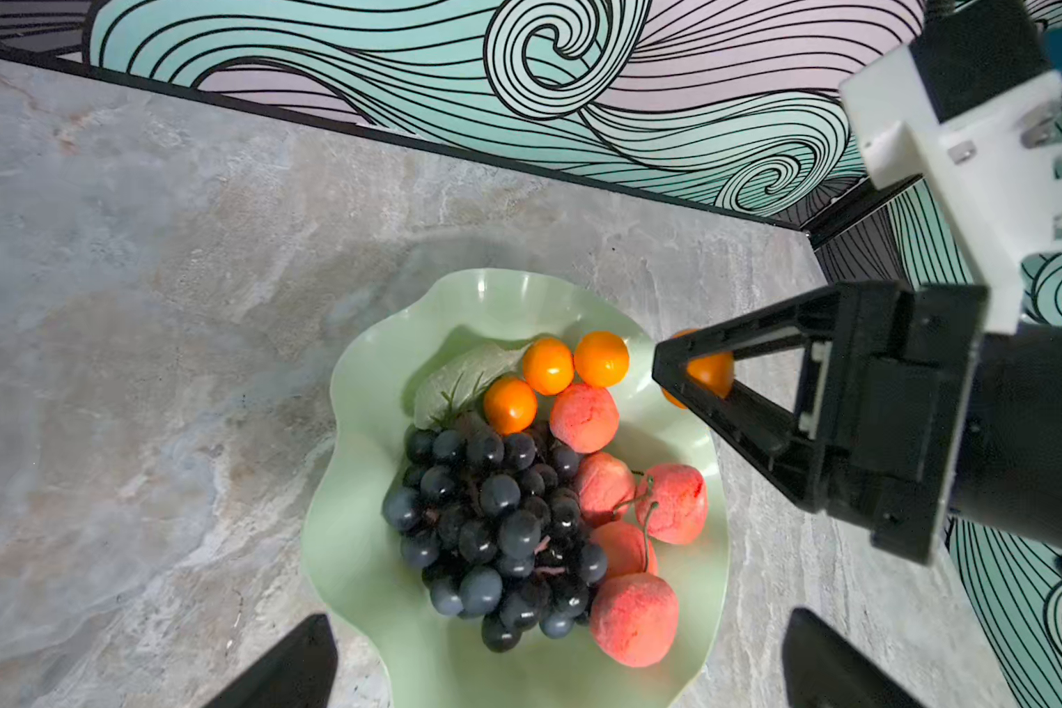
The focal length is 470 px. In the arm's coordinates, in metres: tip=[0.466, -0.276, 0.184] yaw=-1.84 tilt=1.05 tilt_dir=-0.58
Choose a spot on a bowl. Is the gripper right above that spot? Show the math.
Bowl: pixel (524, 701)
Spot straight below the gripper: (417, 640)
Gap right in the image ≈ 0.051 m
Gap up in the image ≈ -0.022 m
Image right, in the arm's axes = (cos(yaw), sin(yaw)) = (cos(-1.84), sin(-1.84)) = (-0.266, -0.964)
Image up, in the arm's axes = (-sin(yaw), cos(yaw)) = (0.964, -0.266)
Move = gap right × image right + gap up × image up = 0.051 × (-0.266, -0.964) + (-0.022) × (0.964, -0.266) = (-0.035, -0.043) m
Target = tip + move = (0.466, -0.276) + (-0.035, -0.043) = (0.431, -0.319) m
Distance to move = √((-0.035)² + (-0.043)²) = 0.055 m
Lined up (within 0.02 m)? 0.055 ≥ 0.02, so no
